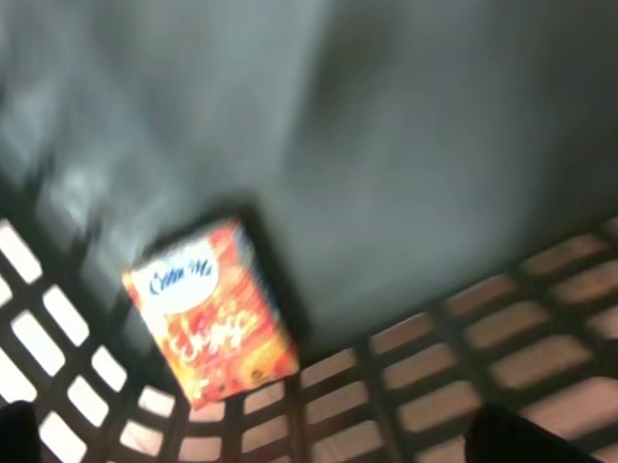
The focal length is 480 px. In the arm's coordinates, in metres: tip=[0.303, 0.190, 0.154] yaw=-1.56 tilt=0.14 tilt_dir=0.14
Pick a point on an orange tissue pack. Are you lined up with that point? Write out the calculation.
Orange tissue pack: at (196, 288)
Where the gripper would land: (252, 255)
Error right in the image ≈ -0.023 m
Error up in the image ≈ -0.012 m
Image right, in the arm's axes = (cos(yaw), sin(yaw)) = (cos(-1.56), sin(-1.56)) = (0.011, -1.000)
Image up, in the arm's axes = (-sin(yaw), cos(yaw)) = (1.000, 0.011)
Move = error right × image right + error up × image up = -0.023 × (0.011, -1.000) + (-0.012) × (1.000, 0.011) = (-0.012, 0.023) m
Goal = tip + move = (0.303, 0.190) + (-0.012, 0.023) = (0.291, 0.213) m
Length of the move = √((-0.012)² + 0.023²) = 0.026 m
Lined up (within 0.02 m)? 0.026 ≥ 0.02, so no
